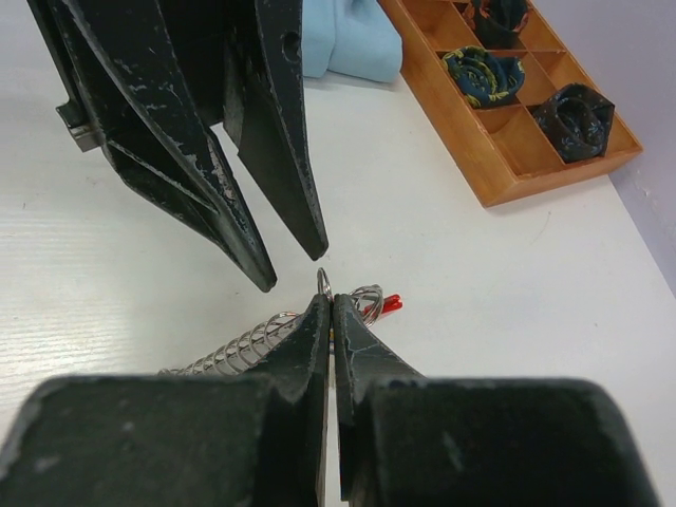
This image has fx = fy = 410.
Assess if the surface at 444,273 is at a larger distance from the camera than the surface at 224,118.
Yes.
If I'm looking through this camera, how far away is the surface at 120,350? A rough figure will do. Answer in a sentence.
Measured from the camera, the surface at 120,350 is 251 mm away.
Tell me the distance between the camera and the surface at 30,97. A rough figure will do. Answer in a sentence.
In this image, the depth of the surface at 30,97 is roughly 300 mm.
Would you say the surface at 537,482 lies more than 15 mm from where the camera is?
Yes.
In this image, is the surface at 73,62 over 50 mm away from the camera?
Yes.
How far into the scene is the surface at 284,36, counting from the camera? A rough figure will do. Answer in a sentence.
The camera is separated from the surface at 284,36 by 132 mm.
Compute the norm of the vector from the surface at 537,482 to the surface at 444,273. A rough figure will do. Answer in a sentence.
The distance separating the surface at 537,482 and the surface at 444,273 is roughly 350 mm.
